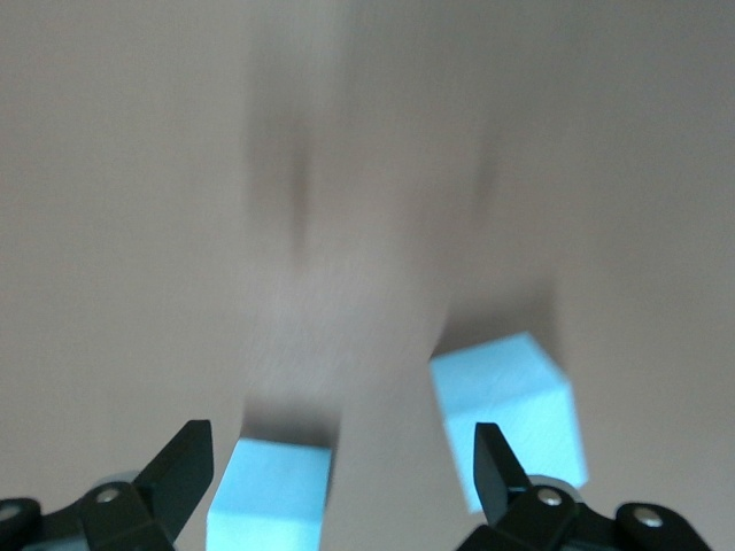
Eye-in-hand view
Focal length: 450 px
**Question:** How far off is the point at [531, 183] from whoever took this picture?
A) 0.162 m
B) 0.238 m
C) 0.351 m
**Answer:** B)

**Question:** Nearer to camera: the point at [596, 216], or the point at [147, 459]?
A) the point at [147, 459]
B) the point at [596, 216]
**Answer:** B)

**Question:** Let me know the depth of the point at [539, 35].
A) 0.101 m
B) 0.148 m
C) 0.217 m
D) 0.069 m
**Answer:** C)

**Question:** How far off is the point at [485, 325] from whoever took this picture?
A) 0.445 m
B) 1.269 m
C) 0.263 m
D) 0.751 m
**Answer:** C)

